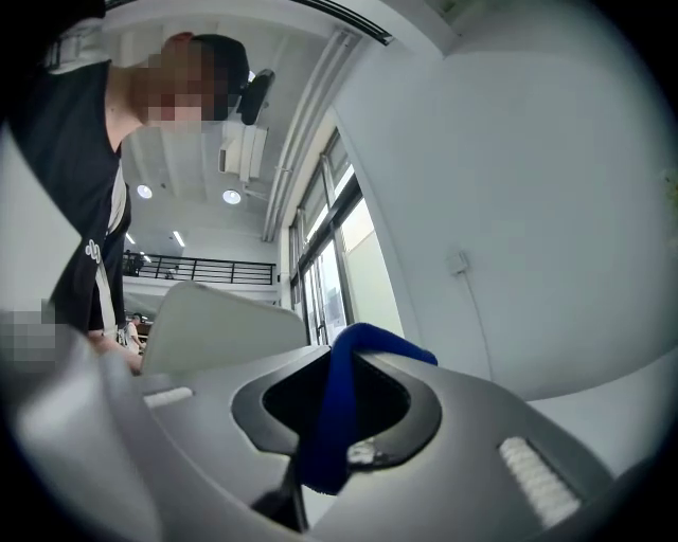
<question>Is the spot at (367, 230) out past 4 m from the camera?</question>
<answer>No</answer>
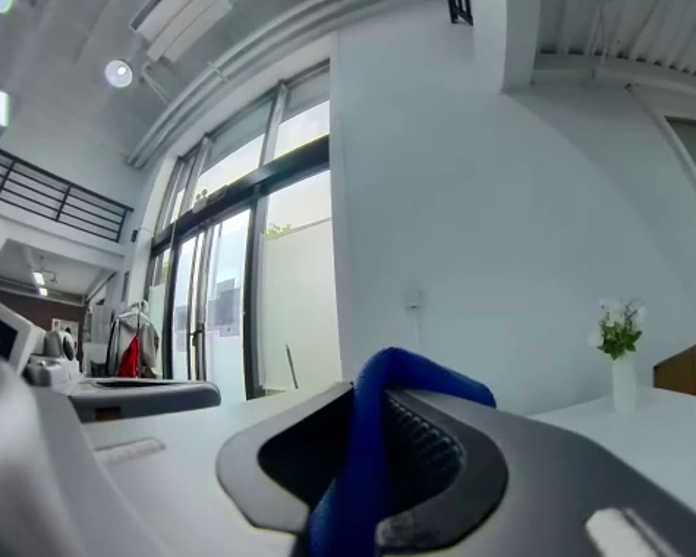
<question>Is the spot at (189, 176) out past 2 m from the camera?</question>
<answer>Yes</answer>
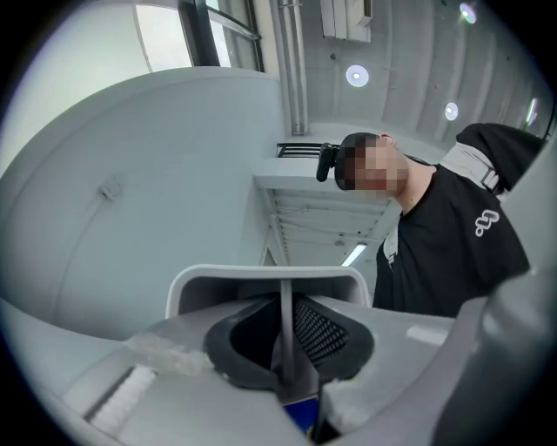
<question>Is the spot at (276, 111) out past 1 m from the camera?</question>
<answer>Yes</answer>
